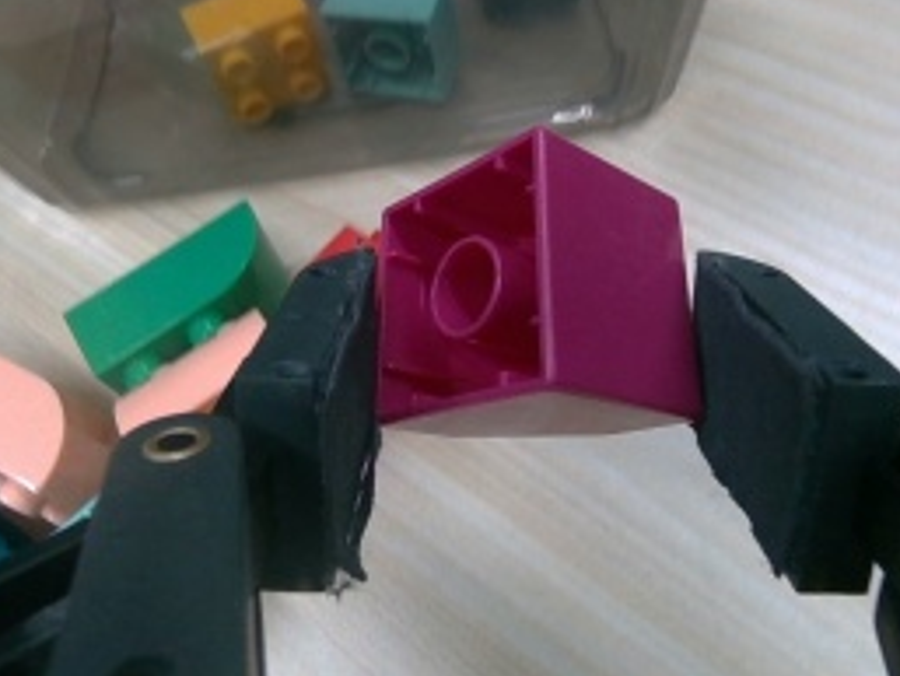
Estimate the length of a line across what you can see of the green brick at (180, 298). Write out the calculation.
Real size ~ 4.6 cm
Endpoints: (82, 352), (270, 251)
Size in the image = sqrt((270 - 82)**2 + (352 - 251)**2) = 213 px
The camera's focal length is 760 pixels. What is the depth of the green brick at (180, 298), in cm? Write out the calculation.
Depth = focal length * real size / size in the image = 760 * 4.6 / 213 = 16.4 cm
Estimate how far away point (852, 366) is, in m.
0.068
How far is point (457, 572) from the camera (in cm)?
16.3
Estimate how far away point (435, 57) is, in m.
0.181
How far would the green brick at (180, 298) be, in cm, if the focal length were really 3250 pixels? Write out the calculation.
Depth = focal length * real size / size in the image = 3250 * 4.6 / 213 = 70.2 cm
